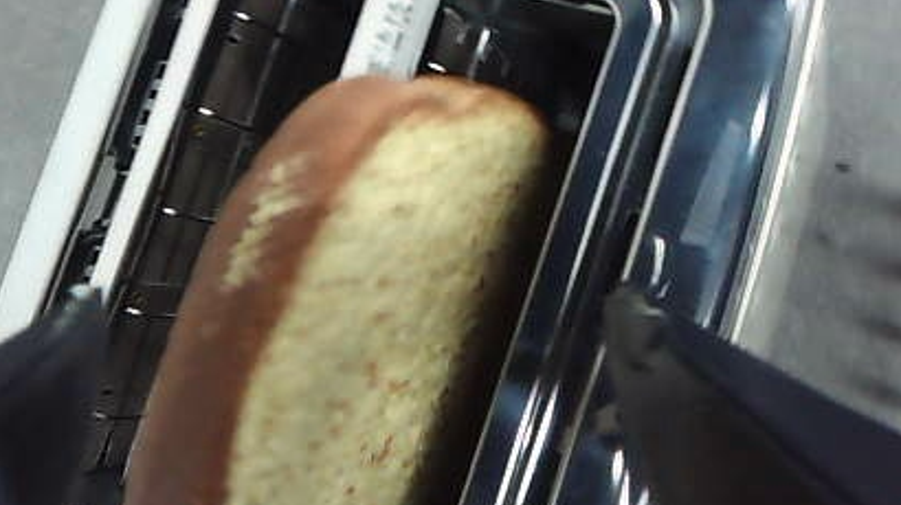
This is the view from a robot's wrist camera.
In the wrist camera image, does the crust at (x=174, y=499) need to be moved right or left to be at the bread at (x=354, y=290)?
Answer:
right
Direction in the image for moving the crust at (x=174, y=499) to the bread at (x=354, y=290)? Answer up or down.
Answer:
up
